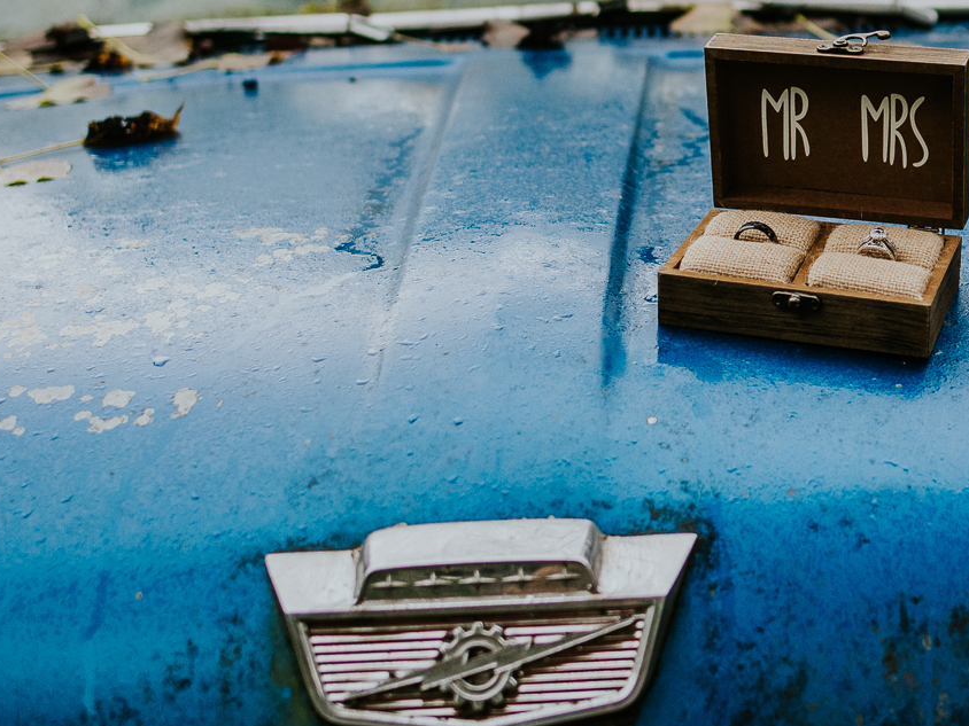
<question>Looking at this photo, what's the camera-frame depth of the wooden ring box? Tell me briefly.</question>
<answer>1.323 m or so.</answer>
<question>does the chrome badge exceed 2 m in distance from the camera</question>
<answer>No.</answer>
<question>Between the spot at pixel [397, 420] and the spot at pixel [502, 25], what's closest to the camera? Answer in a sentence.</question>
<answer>The spot at pixel [397, 420] is in front.</answer>
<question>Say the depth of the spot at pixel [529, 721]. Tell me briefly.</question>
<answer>Maybe 1.095 m.</answer>
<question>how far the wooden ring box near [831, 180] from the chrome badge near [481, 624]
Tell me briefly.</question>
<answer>0.399 m</answer>
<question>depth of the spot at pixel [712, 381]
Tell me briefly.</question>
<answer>Somewhere near 1.209 m.</answer>
